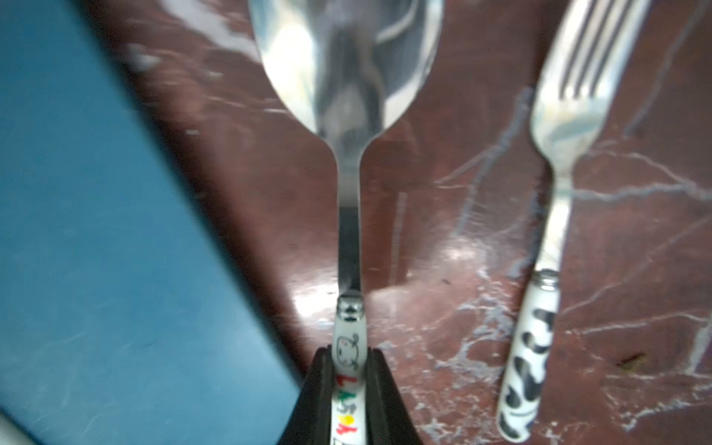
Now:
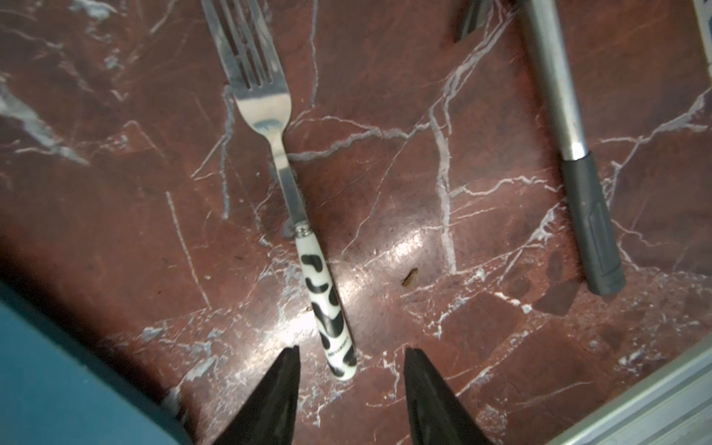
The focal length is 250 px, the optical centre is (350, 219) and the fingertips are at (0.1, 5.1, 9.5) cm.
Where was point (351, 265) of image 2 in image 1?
[567, 326]
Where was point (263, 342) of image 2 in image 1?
[430, 369]
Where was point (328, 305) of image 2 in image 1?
[541, 368]
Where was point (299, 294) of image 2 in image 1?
[494, 337]
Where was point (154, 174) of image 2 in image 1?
[397, 169]
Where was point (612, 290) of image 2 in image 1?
out of view
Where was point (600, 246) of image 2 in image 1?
out of view
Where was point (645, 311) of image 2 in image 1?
out of view
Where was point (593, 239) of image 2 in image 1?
out of view
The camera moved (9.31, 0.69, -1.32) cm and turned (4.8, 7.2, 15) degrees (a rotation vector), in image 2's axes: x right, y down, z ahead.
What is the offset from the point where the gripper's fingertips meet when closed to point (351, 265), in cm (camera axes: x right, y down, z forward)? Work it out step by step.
Same point in image 1: (567, 326)
Lens distortion: small
Corrected for the turn = (567, 326) rotated by (-4.8, -7.2, -15) degrees = (543, 287)
Shift in x = 543 − 351 = 192 px
Pixels from centre = 543 − 350 = 193 px
Depth = (focal length × move right − pixels from centre × move ahead) / shift = (250 × 9.31 − 193 × (-1.32)) / 192 = (2327.5 − (-254.76)) / 192 = 2582.26 / 192 = 13.4 cm
Right of the camera ≈ 0.1 cm
Down from the camera ≈ 2.3 cm
Offset = (right, down, depth) − fingertips = (0.1, 2.3, 13.4) − (0.1, 5.1, 9.5) = (0.0, -2.8, 3.9) cm
Between the fingers? no
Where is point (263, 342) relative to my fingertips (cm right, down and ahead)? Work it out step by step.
Same point in image 1: (430, 369)
Lens distortion: small
Corrected for the turn = (430, 369) rotated by (-4.8, -7.2, -15) degrees = (439, 369)
Shift in x = 439 − 263 = 176 px
Pixels from centre = 439 − 350 = 89 px
Depth = (focal length × move right − pixels from centre × move ahead) / shift = (250 × 9.31 − 89 × (-1.32)) / 176 = (2327.5 − (-117.48)) / 176 = 2444.98 / 176 = 13.9 cm
Right of the camera ≈ -4.8 cm
Down from the camera ≈ 6.4 cm
Offset = (right, down, depth) − fingertips = (-4.8, 6.4, 13.9) − (0.1, 5.1, 9.5) = (-4.9, 1.3, 4.4) cm
Between the fingers? no
